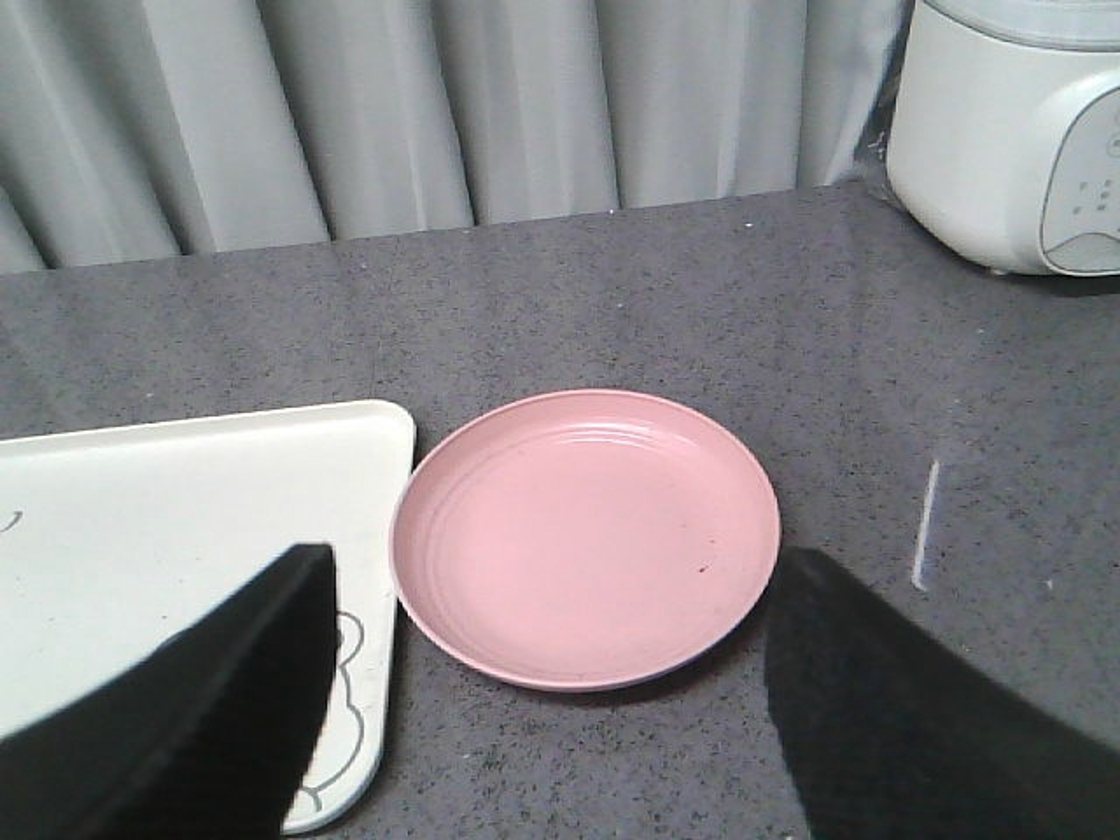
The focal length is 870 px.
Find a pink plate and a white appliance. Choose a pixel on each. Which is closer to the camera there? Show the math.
Pink plate: at (585, 538), depth ≈ 46.0 cm
White appliance: at (1005, 135), depth ≈ 54.8 cm
Compare the depths: 46.0 < 54.8
Closer: pink plate
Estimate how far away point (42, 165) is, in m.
0.728
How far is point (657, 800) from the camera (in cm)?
35.5
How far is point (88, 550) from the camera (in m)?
0.488
